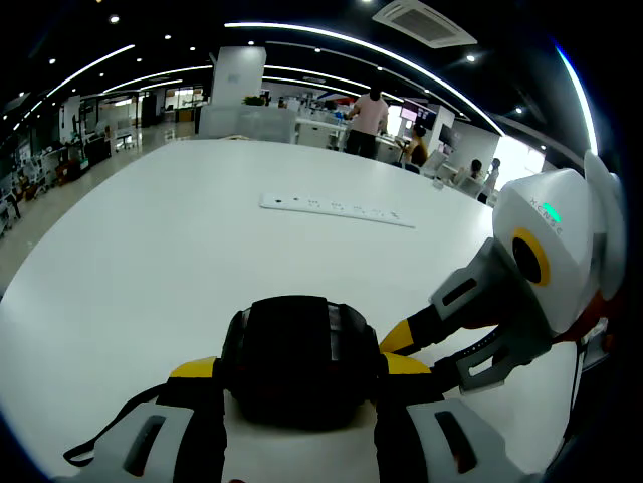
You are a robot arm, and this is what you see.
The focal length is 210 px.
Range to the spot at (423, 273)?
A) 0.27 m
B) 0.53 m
A) 0.27 m
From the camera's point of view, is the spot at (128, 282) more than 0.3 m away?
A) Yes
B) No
B) No
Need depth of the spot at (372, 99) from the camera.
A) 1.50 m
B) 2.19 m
B) 2.19 m
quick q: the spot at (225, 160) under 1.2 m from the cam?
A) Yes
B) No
A) Yes
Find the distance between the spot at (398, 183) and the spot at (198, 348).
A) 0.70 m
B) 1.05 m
A) 0.70 m
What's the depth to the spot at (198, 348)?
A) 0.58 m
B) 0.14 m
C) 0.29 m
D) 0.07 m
B) 0.14 m
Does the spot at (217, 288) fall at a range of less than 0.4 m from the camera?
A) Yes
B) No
A) Yes
